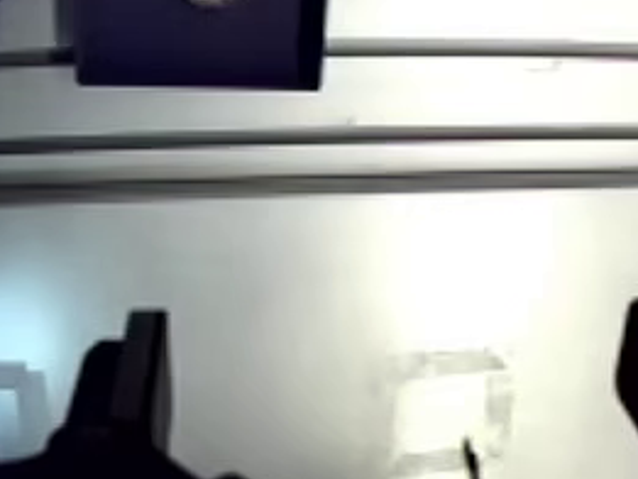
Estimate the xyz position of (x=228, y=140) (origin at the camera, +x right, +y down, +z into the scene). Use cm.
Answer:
(-5.0, -5.5, 51.7)

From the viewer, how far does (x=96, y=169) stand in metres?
0.51

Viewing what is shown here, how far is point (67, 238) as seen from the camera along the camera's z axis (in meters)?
0.52

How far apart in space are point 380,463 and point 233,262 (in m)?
0.18

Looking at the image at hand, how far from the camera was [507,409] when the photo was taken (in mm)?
606

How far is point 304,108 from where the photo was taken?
0.51 meters

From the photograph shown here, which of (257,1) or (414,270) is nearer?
(257,1)

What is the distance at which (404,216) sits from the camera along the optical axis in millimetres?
537

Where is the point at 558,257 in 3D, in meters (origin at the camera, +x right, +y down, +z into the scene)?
(0.146, 0.011, 0.561)

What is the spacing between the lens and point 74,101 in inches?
19.35

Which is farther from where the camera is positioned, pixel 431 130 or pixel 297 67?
pixel 431 130

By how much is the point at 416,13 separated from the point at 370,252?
14.0cm

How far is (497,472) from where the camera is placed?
0.63 meters

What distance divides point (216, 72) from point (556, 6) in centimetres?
19.3

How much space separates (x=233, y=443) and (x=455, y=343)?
0.510 ft

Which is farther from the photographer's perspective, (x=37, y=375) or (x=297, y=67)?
(x=37, y=375)

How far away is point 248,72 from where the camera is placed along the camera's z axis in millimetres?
490
